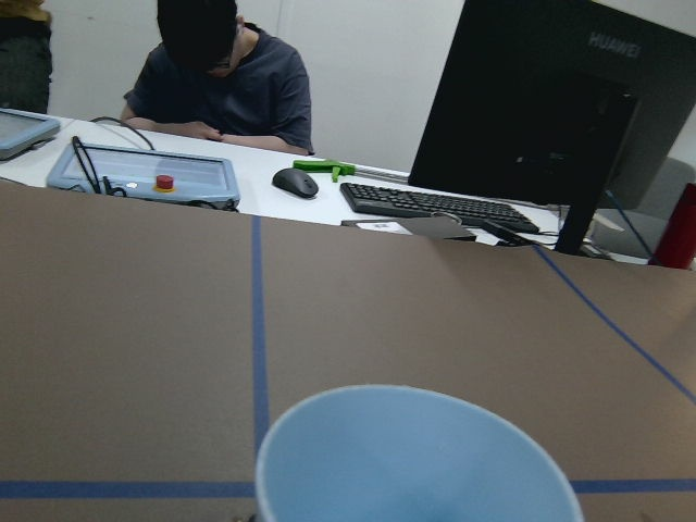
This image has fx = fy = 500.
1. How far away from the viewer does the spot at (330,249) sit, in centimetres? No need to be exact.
Around 59 cm
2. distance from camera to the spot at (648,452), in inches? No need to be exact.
Around 15 in
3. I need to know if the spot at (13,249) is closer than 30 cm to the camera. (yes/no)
No
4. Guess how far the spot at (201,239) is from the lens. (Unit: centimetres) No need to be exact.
Around 54 cm
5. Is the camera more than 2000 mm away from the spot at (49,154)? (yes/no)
No
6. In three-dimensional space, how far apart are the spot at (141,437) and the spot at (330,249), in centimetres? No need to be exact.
Around 33 cm
